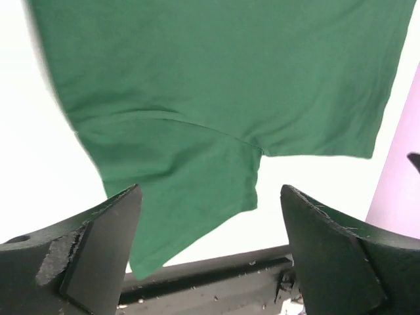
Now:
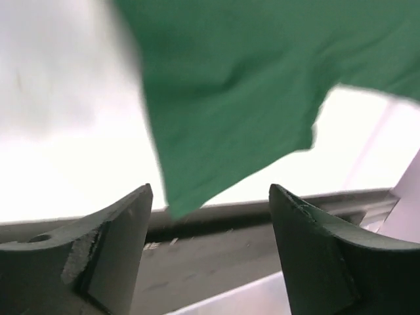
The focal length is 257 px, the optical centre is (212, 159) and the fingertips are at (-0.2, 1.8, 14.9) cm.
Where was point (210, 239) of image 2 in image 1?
[175, 297]
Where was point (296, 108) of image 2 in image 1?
[234, 179]
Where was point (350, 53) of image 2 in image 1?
[271, 133]
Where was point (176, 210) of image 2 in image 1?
[139, 273]
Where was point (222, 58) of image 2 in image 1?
[163, 154]
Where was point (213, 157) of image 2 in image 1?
[166, 226]
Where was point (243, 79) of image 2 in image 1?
[183, 165]
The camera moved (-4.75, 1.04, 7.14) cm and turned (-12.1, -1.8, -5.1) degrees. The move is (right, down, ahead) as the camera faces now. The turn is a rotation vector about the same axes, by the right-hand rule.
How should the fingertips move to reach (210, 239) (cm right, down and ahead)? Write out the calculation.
Match in image 1: (175, 297)
Lens distortion: small
Without the rotation = (175, 297) rotated by (12.1, 1.8, 5.1) degrees = (177, 230)
Shift in x = 177 - 210 = -33 px
Pixels from centre = 177 - 212 = -35 px
Depth = (focal length × move right - pixels from centre × move ahead) / shift = (257 × (-4.75) - (-35) × 7.14) / (-33) = (-1220.75 - (-249.9)) / (-33) = -970.85 / (-33) = 29.4 cm
Right of the camera = (x - centre x) × depth / focal length = (210 - 212) × 29.4 / 257 = -0.2 cm
Down from the camera = (y - centre y) × depth / focal length = (239 - 159) × 29.4 / 257 = 9.2 cm
From the fingertips = (right, down, depth) - fingertips = (-0.2, 9.2, 29.4) - (-0.2, 1.8, 14.9) = (0.0, 7.4, 14.5) cm
Between the fingers? no
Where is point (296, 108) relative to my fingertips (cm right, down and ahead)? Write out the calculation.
Match in image 1: (234, 179)
Lens distortion: small
Without the rotation = (234, 179) rotated by (12.1, 1.8, 5.1) degrees = (243, 127)
Shift in x = 243 - 296 = -53 px
Pixels from centre = 243 - 212 = 31 px
Depth = (focal length × move right - pixels from centre × move ahead) / shift = (257 × (-4.75) - 31 × 7.14) / (-53) = (-1220.75 - 221.34) / (-53) = -1442.09 / (-53) = 27.2 cm
Right of the camera = (x - centre x) × depth / focal length = (296 - 212) × 27.2 / 257 = 8.9 cm
Down from the camera = (y - centre y) × depth / focal length = (108 - 159) × 27.2 / 257 = -5.4 cm
From the fingertips = (right, down, depth) - fingertips = (8.9, -5.4, 27.2) - (-0.2, 1.8, 14.9) = (9.1, -7.2, 12.3) cm
Between the fingers? no
